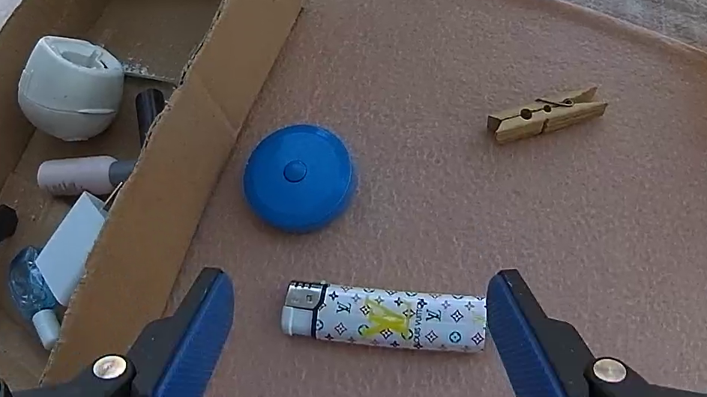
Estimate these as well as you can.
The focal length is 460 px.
Which direction, left or right, is a sideways-moving arm going if it passes over the wooden clothespin located at (562, 110) before the blue round lid located at (300, 177)?
a) left b) right
a
Were the blue round lid located at (300, 177) swapped with the wooden clothespin located at (562, 110), would the blue round lid located at (300, 177) move toward the left side of the frame?
a) no b) yes
a
